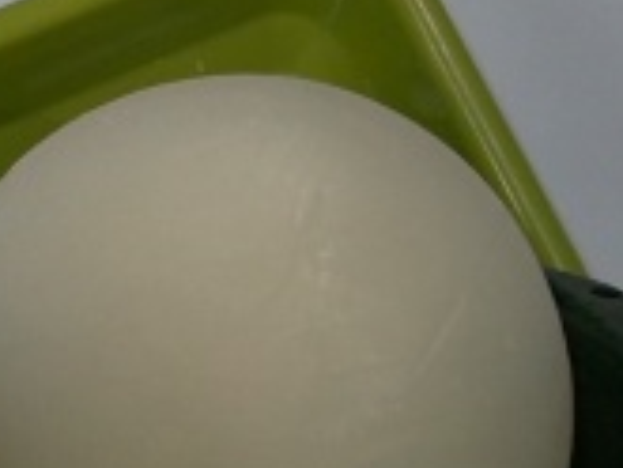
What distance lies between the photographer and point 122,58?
0.133 m

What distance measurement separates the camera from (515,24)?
0.545 feet

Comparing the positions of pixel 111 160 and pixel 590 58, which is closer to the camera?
pixel 111 160

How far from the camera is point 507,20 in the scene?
0.166 meters

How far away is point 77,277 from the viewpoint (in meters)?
0.069

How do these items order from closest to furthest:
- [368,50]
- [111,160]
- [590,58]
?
[111,160], [368,50], [590,58]

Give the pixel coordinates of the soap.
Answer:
(243,379)

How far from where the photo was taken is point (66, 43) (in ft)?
0.405

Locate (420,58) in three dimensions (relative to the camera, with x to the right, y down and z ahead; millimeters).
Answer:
(15, -25, 124)

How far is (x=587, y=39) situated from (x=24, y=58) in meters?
0.104

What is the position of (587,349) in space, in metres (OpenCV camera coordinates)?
(0.025, 0.011, 0.084)

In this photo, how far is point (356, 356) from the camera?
66 mm

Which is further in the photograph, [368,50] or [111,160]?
[368,50]

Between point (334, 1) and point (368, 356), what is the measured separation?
8.4 cm

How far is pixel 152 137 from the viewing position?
0.238 feet

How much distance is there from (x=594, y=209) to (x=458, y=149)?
4.5cm

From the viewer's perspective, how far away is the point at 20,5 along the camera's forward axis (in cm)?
11.9

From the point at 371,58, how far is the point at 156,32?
3.5 cm
